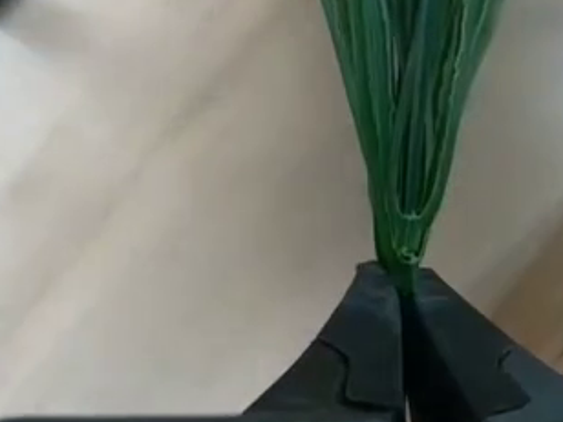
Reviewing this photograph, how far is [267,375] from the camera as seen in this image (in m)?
0.130

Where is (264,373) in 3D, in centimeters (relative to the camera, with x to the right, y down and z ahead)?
(-0.3, 3.5, 13.1)

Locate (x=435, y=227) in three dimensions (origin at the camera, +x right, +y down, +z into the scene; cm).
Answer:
(3.1, 0.3, 11.7)

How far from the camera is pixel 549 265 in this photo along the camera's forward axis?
0.111 meters

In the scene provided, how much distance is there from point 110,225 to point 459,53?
8.5 centimetres

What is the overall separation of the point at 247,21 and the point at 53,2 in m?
0.046

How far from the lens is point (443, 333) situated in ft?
0.250

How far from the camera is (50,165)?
142mm

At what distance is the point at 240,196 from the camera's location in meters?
0.129

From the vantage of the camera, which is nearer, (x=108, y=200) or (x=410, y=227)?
(x=410, y=227)

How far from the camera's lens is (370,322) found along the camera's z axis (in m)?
0.081

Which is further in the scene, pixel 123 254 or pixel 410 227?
pixel 123 254

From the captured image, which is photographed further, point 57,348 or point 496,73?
point 57,348

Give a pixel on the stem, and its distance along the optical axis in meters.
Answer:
(397,242), 0.103 meters

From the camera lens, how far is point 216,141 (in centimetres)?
12.9

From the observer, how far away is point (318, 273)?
4.92 inches

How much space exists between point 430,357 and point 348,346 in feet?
0.039

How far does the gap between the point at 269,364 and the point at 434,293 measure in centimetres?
5.1
